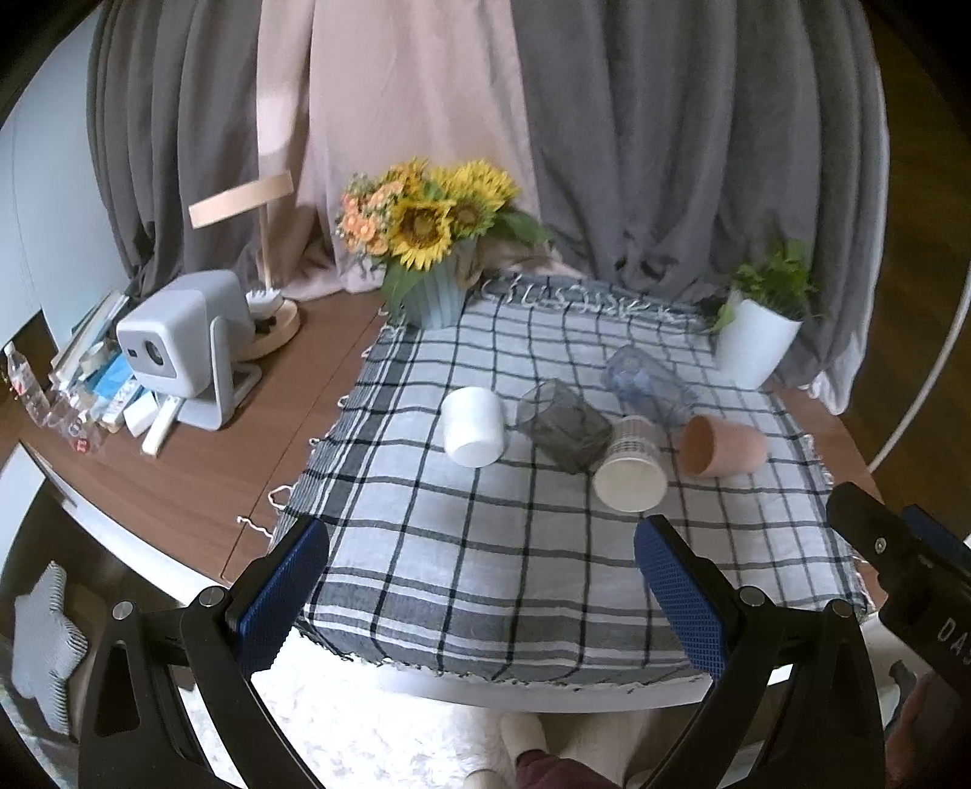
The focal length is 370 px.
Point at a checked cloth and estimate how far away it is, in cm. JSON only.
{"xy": [500, 571], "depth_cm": 31.2}
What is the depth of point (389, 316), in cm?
64.0
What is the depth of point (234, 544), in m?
0.310
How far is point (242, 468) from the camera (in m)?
0.382
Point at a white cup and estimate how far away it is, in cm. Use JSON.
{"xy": [473, 423], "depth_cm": 37.1}
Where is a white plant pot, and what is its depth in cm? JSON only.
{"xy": [753, 343], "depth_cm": 47.1}
